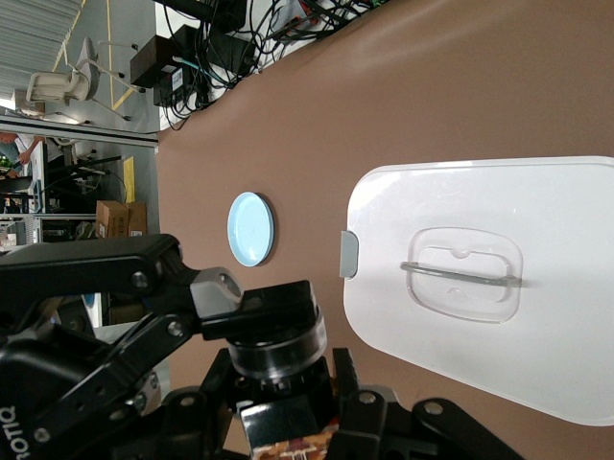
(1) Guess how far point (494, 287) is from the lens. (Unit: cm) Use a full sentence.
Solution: The distance from the camera to point (494, 287) is 37.1 cm.
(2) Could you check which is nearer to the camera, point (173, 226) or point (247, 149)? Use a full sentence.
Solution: In the depth comparison of point (173, 226) and point (247, 149), the closer one is point (247, 149).
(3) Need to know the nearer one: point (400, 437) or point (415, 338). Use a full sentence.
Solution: Between point (400, 437) and point (415, 338), the one that comes first in depth is point (400, 437).
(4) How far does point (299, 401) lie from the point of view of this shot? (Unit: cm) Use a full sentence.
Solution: Point (299, 401) is at a depth of 12.2 cm.
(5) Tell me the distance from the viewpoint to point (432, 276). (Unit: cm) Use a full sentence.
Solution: The distance between the lens and point (432, 276) is 42.0 cm.
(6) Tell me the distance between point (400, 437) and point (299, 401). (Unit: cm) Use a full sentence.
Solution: distance from point (400, 437) to point (299, 401) is roughly 3.4 cm
